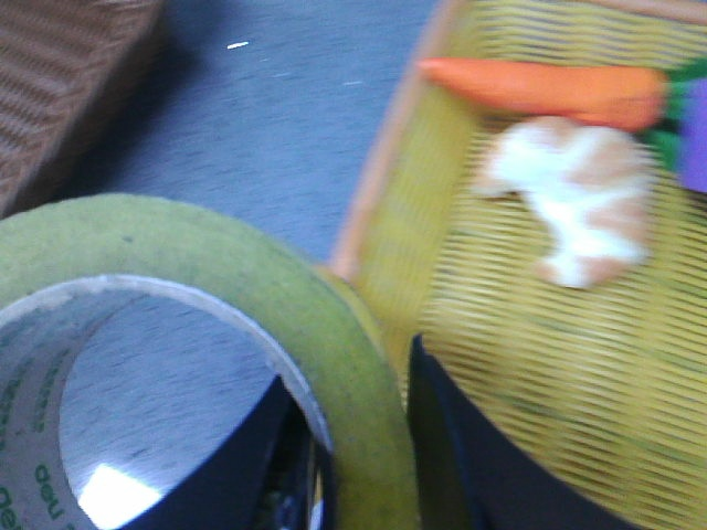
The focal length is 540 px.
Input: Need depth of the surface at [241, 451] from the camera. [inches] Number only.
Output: 3.1
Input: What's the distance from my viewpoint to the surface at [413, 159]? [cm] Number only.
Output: 30.0
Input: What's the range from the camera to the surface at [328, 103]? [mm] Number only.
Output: 390
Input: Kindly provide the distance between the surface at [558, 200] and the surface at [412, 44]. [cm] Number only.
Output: 18.2
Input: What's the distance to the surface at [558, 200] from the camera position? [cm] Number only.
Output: 29.6
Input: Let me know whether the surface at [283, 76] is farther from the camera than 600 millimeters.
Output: No.
